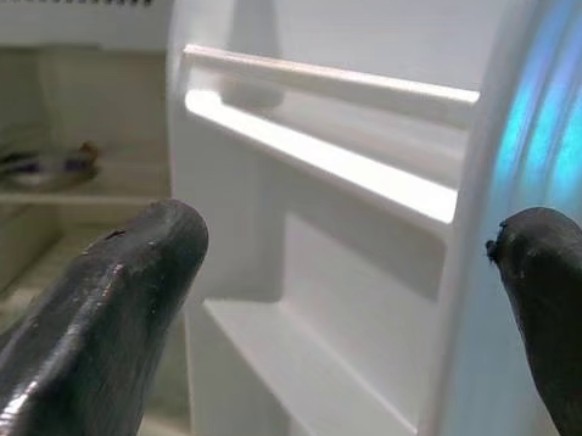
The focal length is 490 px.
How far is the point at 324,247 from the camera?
0.40m

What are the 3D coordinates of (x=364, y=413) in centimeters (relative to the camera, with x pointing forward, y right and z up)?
(34.8, 5.2, -13.8)

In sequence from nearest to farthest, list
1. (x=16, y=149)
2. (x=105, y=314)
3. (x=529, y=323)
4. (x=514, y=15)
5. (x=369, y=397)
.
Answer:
(x=105, y=314)
(x=529, y=323)
(x=514, y=15)
(x=369, y=397)
(x=16, y=149)

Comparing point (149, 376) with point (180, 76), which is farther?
point (180, 76)

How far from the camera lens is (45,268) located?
84.4 centimetres

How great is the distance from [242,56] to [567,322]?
12.29 inches

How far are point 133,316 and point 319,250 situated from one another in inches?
13.54

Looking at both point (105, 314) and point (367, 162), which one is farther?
point (367, 162)

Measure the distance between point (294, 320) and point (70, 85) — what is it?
0.67 m

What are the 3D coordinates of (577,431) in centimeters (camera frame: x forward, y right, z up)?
(7.8, 4.6, -3.4)

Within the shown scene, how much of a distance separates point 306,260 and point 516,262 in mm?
347

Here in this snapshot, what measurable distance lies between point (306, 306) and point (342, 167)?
22.6 cm

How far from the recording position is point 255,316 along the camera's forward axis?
0.48 metres

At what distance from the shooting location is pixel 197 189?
48.1cm

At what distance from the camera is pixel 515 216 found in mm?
104

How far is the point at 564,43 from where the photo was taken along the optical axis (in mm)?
149

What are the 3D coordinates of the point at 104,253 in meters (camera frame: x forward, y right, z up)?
(0.076, -0.028, -0.005)

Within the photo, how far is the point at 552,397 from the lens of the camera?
0.280 feet

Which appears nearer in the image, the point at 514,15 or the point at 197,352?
the point at 514,15

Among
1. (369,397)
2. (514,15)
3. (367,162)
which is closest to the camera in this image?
(514,15)

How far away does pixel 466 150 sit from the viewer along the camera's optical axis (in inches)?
6.24

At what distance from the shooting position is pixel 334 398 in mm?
364

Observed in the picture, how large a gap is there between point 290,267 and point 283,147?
19.3 centimetres
